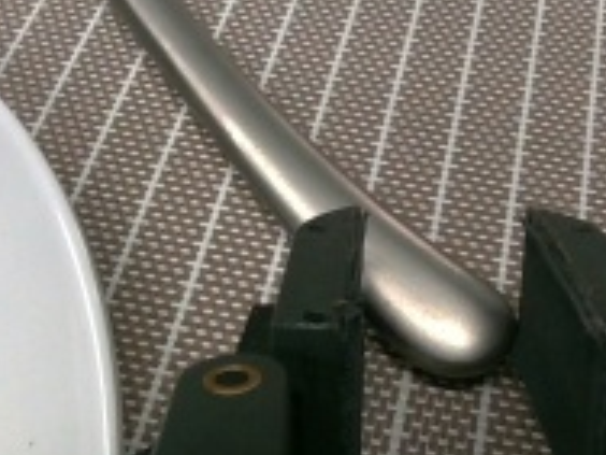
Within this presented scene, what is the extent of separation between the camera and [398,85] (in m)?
0.137

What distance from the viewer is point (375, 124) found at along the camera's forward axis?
5.26 inches

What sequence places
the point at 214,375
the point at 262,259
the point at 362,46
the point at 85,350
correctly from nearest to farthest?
the point at 214,375 → the point at 85,350 → the point at 262,259 → the point at 362,46

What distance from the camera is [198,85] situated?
13.4 centimetres

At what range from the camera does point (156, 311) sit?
0.119 metres

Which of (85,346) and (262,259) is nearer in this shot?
(85,346)

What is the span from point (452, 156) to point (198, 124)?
49 mm

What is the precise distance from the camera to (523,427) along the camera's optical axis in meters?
0.107

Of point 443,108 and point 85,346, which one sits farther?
point 443,108

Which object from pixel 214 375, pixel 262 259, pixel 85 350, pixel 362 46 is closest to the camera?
pixel 214 375

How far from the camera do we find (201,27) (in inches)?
5.63

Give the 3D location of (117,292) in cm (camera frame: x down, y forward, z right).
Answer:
(1.1, 12.1, -3.1)

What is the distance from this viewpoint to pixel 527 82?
0.136 metres

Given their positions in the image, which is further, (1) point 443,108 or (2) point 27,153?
(1) point 443,108

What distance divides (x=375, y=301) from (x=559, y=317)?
0.026m

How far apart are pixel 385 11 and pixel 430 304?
7.6 cm

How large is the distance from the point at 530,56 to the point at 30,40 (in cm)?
10.1

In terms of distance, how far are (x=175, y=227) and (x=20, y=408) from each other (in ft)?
0.127

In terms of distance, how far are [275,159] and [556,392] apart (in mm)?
65

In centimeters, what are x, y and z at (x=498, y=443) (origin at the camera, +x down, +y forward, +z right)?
(3.4, 10.6, 3.0)

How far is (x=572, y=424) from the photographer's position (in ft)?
0.243

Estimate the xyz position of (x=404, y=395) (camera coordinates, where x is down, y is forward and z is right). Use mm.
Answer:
(25, 103, 15)

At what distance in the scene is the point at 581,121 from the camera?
5.17 inches
